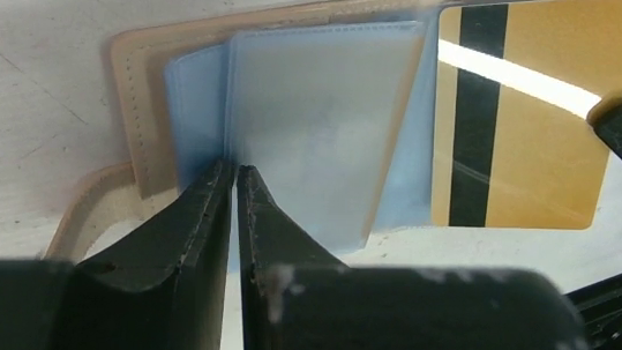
From the camera's view, to sweep the gold credit card at [525, 111] away from the gripper, do you sweep to the left? -> no
For a person standing where the camera is and facing the same way, which hand, left or right, is nearer to the gold credit card at [525, 111]? -> right
